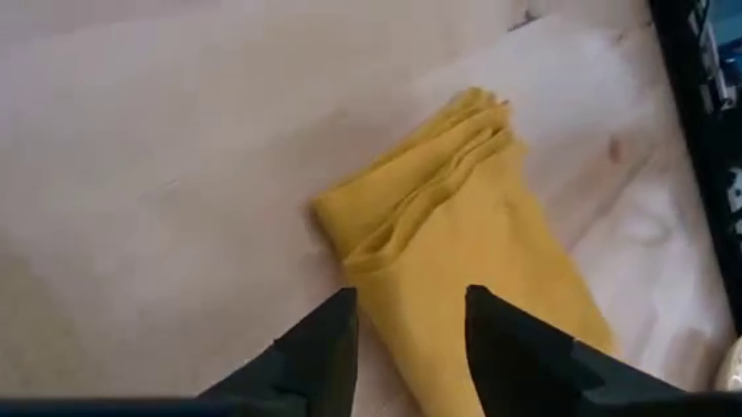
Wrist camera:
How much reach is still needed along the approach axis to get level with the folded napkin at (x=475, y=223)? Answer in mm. Moving straight along its axis, the tool tip reaches the level of the folded napkin at (x=475, y=223) after 61 millimeters.
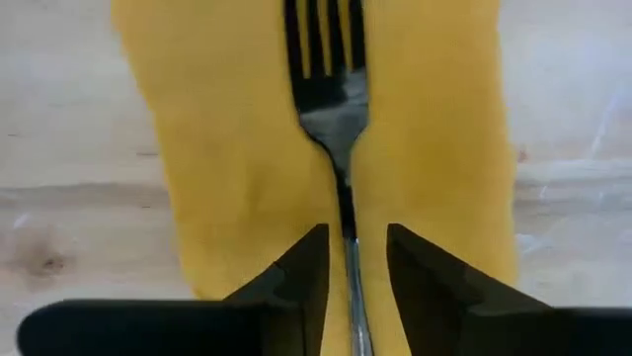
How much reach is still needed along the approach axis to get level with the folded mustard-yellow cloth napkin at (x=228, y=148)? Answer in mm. Moving straight along its axis, the tool tip reaches the level of the folded mustard-yellow cloth napkin at (x=228, y=148) after 27 millimeters.
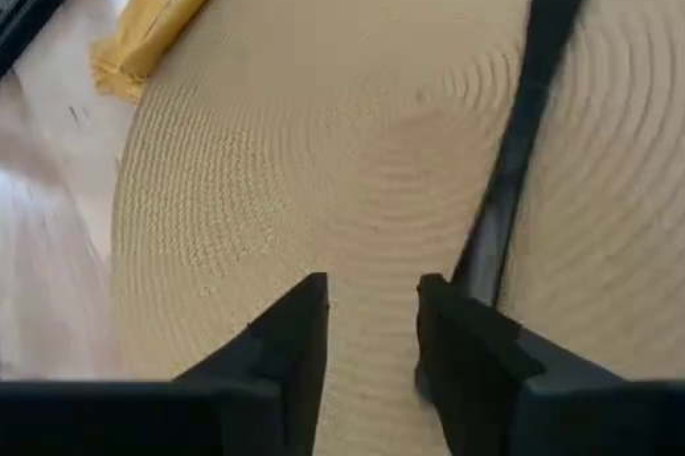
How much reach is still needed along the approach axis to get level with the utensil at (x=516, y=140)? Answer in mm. Moving straight along its axis, the tool tip reaches the level of the utensil at (x=516, y=140) after 53 millimeters.
